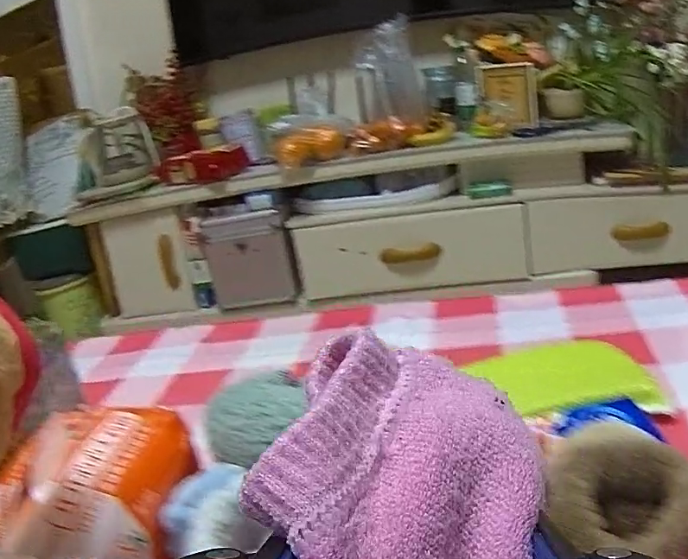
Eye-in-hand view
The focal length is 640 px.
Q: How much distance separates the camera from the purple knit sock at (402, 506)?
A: around 0.11 metres
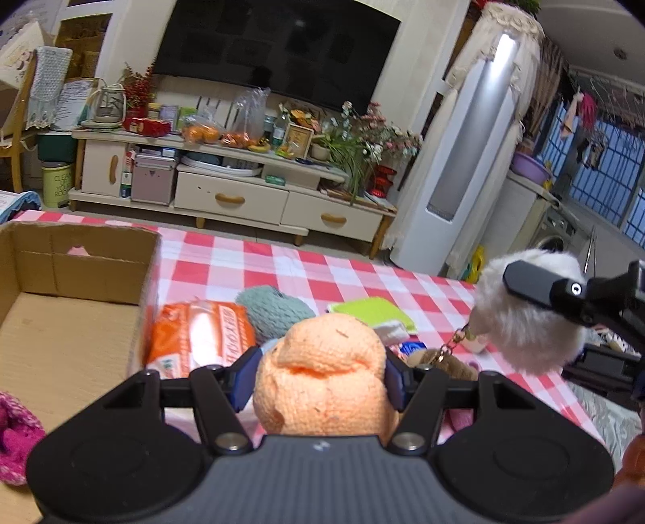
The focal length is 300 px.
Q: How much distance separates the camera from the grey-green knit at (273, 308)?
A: around 0.30 metres
